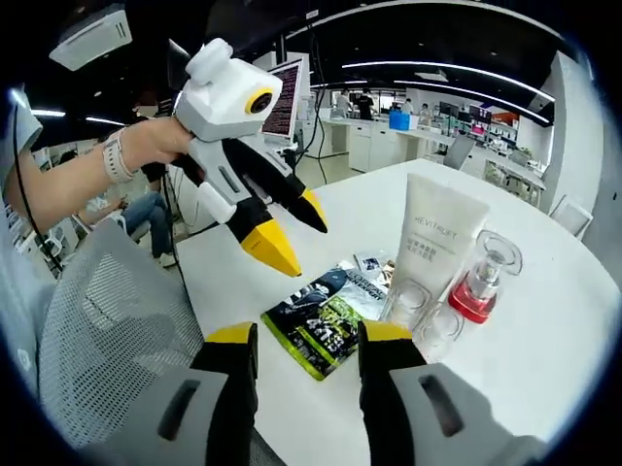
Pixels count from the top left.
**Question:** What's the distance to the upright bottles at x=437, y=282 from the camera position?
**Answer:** 0.121 m or so.

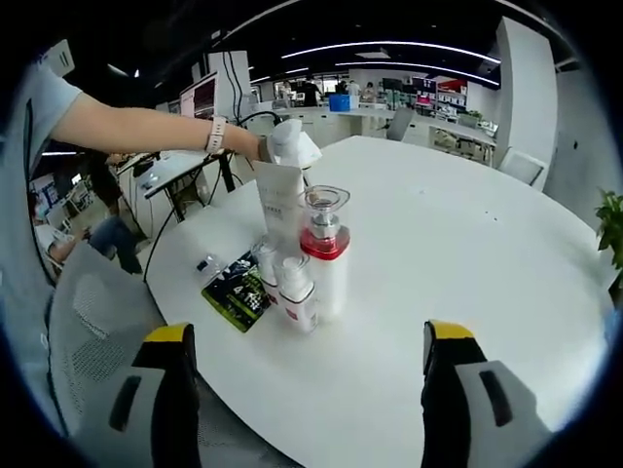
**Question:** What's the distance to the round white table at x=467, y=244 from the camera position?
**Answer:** 0.313 m or so.

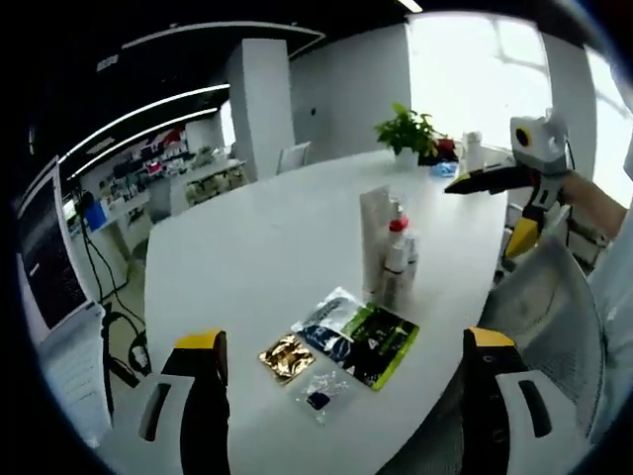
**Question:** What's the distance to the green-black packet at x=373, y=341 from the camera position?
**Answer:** 0.264 m or so.

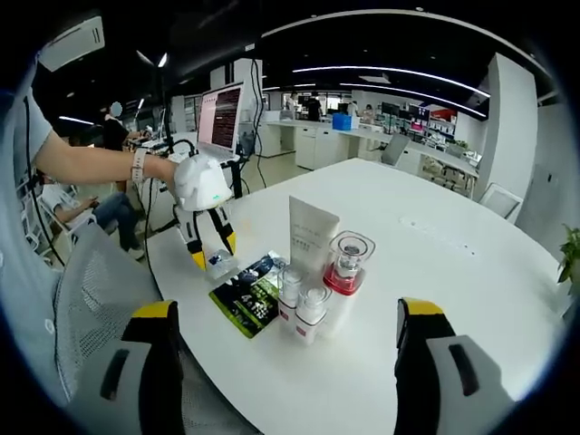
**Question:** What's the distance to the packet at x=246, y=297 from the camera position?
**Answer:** 0.287 m or so.

